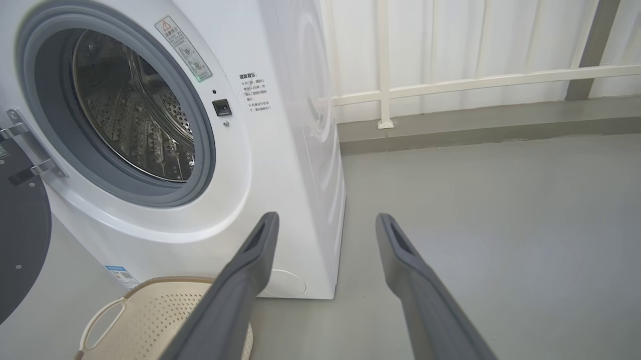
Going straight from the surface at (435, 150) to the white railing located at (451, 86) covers 11.1 inches.
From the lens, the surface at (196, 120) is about 14.1 inches away.
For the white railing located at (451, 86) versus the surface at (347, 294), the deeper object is the white railing located at (451, 86).
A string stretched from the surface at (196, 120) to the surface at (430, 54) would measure 40.0 inches.
